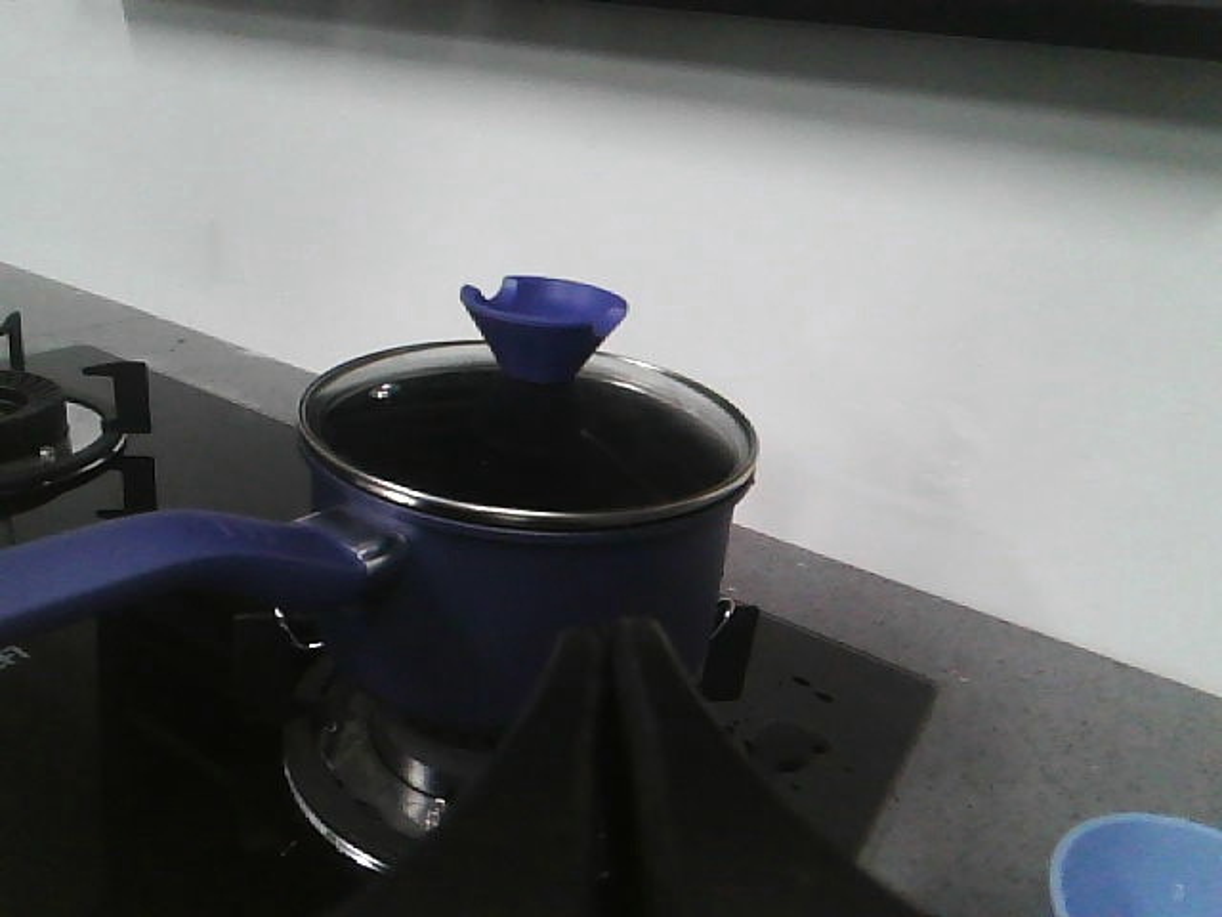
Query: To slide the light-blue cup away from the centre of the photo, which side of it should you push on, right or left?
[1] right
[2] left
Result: [2]
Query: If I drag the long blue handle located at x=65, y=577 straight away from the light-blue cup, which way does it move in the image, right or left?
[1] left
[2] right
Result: [1]
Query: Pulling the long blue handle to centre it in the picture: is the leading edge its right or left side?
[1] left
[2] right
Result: [2]
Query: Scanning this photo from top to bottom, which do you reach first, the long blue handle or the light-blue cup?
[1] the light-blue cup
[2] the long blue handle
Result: [2]
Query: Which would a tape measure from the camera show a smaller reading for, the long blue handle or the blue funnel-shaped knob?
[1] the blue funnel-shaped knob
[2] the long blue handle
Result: [2]
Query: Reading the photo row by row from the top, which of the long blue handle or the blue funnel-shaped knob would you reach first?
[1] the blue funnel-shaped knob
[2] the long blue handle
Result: [1]
